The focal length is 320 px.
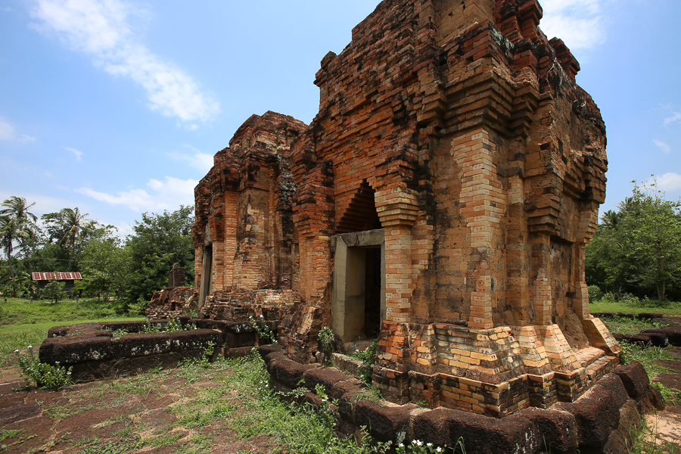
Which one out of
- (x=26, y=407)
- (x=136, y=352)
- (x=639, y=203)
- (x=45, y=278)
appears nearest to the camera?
(x=26, y=407)

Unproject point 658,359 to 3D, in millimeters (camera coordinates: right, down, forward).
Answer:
(6479, 2689, 6531)

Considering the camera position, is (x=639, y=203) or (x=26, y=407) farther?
(x=639, y=203)

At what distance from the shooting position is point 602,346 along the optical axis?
5016mm

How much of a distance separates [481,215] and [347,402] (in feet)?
8.92

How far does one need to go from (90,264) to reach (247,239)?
754 inches

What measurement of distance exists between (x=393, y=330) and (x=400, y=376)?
22.1 inches

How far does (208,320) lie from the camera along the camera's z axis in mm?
8438

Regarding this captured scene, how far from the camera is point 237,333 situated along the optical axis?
786 centimetres

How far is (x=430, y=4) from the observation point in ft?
15.5

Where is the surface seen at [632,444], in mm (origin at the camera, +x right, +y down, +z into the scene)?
(3325, 2480, 3656)

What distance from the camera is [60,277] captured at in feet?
101

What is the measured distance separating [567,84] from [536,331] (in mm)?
3920

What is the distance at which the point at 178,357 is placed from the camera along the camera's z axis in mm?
7043

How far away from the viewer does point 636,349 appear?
6.93 meters

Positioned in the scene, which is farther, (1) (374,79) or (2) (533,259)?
(1) (374,79)

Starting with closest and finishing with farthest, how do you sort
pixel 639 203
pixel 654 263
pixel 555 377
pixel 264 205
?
pixel 555 377 < pixel 264 205 < pixel 654 263 < pixel 639 203

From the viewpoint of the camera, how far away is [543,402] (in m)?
3.46

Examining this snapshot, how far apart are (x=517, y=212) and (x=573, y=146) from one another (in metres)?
2.33

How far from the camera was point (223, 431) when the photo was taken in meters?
4.22

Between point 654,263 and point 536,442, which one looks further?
point 654,263

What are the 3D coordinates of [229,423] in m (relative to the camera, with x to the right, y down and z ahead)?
(-1.53, 2.70, 4.41)

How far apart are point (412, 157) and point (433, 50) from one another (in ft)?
4.80
